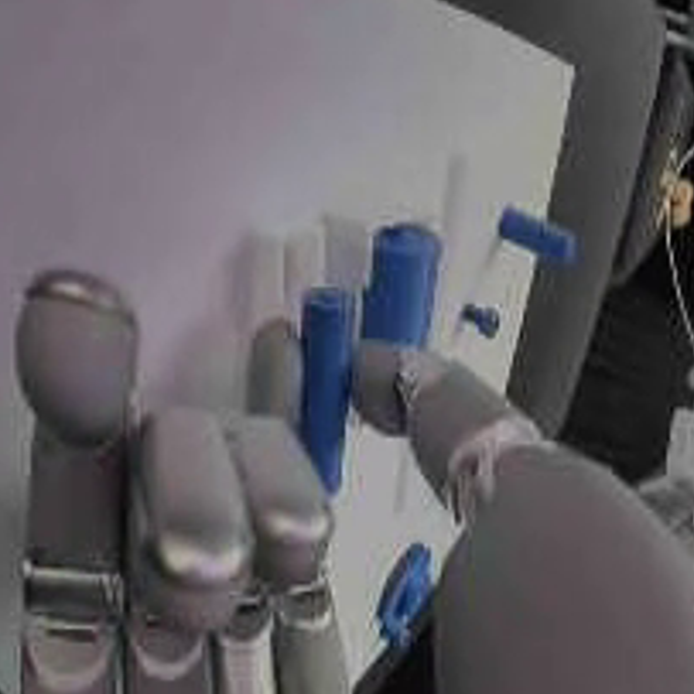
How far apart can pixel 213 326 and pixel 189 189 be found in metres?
0.035

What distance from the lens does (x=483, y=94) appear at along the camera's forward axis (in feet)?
0.714

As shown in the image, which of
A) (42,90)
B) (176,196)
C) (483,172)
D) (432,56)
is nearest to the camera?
(42,90)

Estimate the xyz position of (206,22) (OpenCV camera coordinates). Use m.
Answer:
(-0.035, -0.069, 0.110)

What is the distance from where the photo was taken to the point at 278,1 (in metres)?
0.123

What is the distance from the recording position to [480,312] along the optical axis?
252 millimetres

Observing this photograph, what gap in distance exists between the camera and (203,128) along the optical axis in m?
0.118

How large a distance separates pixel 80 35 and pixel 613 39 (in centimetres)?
44.6

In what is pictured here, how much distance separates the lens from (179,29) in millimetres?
105

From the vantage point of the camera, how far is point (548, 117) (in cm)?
28.9

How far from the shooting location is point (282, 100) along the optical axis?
13.5cm

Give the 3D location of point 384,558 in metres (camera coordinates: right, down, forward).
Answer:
(0.026, 0.117, 0.303)

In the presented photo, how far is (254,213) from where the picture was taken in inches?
5.49

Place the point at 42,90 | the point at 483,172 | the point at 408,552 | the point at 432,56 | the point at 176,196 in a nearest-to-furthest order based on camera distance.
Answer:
the point at 42,90 → the point at 176,196 → the point at 432,56 → the point at 483,172 → the point at 408,552

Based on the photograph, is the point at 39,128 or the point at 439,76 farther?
the point at 439,76

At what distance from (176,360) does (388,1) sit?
0.123 meters

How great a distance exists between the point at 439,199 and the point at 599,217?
15.94 inches

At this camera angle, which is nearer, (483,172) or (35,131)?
(35,131)

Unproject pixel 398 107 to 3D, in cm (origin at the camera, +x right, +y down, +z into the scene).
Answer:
(1.9, -7.5, 17.4)

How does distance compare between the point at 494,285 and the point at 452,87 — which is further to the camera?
the point at 494,285

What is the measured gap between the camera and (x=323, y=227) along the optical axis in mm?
162

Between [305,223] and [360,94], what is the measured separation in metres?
0.042

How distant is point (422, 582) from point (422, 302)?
24.2cm
